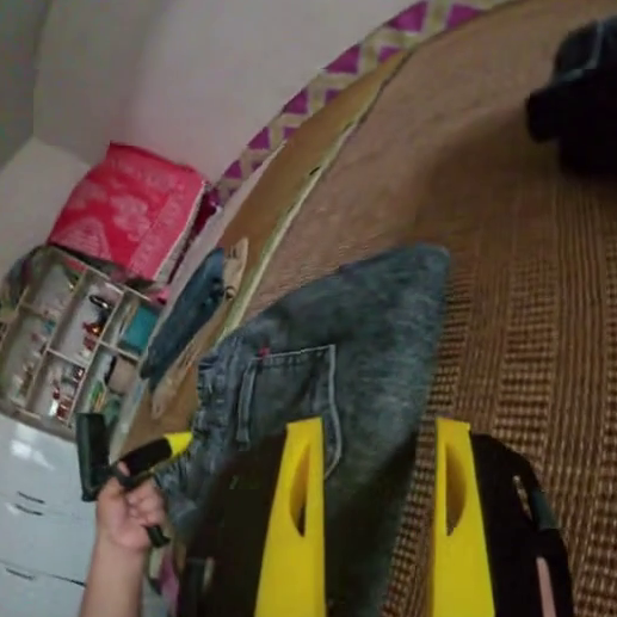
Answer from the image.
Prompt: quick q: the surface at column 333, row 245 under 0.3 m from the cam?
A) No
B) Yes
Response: A) No

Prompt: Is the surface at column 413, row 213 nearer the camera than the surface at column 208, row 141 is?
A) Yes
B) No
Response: A) Yes

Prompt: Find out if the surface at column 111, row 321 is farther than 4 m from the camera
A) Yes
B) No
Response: B) No

